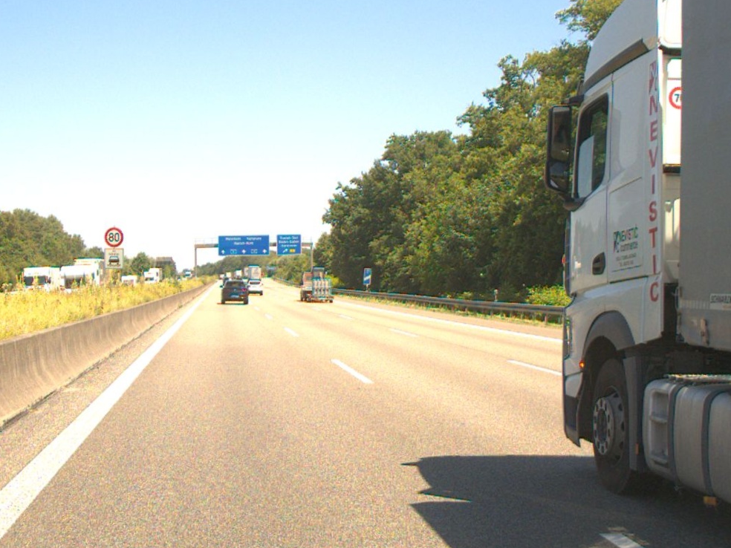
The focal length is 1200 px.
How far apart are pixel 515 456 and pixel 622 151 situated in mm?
3394

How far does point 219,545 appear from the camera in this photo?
7111mm

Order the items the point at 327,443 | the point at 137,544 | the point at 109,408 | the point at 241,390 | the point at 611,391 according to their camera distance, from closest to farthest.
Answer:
the point at 137,544
the point at 611,391
the point at 327,443
the point at 109,408
the point at 241,390

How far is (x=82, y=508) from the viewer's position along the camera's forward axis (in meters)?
8.18

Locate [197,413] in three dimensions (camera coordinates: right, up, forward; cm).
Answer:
(-209, -165, 1476)

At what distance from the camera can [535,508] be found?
860 cm

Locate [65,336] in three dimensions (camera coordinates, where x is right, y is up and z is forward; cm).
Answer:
(-492, -98, 1930)

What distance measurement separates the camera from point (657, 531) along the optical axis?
7881 mm

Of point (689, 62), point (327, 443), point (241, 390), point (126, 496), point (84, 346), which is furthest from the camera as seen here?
point (84, 346)

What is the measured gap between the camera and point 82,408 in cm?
1520

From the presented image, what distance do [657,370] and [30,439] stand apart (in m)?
6.39

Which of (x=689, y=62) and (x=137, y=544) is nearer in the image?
(x=137, y=544)

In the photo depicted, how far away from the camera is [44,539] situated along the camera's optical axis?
7222 millimetres

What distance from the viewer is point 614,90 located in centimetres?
922

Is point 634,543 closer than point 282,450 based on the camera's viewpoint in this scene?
Yes

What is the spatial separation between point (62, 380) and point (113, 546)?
10.8 metres

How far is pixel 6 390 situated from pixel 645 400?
7.65 m

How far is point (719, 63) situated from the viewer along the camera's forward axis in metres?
7.53

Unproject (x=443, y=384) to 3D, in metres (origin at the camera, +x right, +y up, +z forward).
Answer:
(1.27, -1.72, 19.82)

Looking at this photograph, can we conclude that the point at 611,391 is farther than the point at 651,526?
Yes

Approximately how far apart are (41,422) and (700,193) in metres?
8.45

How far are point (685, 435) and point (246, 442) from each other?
5.20 metres

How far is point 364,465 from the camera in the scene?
1060 centimetres
